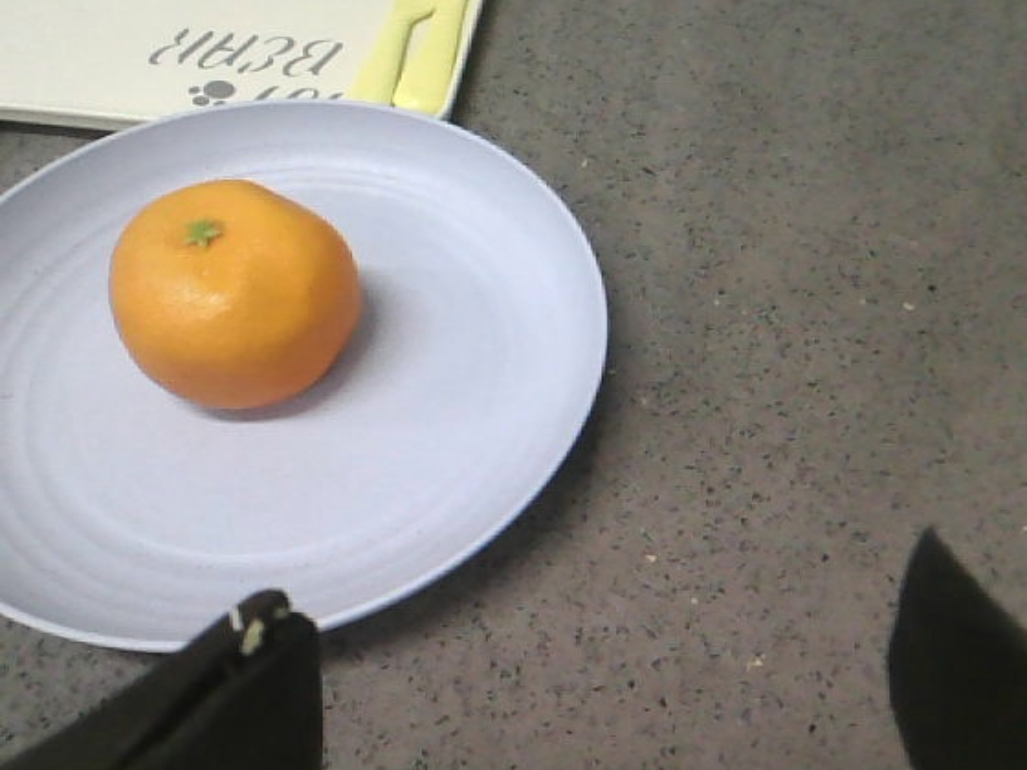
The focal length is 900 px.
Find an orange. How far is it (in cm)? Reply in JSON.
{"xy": [233, 283], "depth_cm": 27.1}
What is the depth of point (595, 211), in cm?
37.2
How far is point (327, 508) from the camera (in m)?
0.29
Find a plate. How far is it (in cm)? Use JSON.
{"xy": [153, 508], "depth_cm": 28.6}
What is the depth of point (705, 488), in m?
0.29
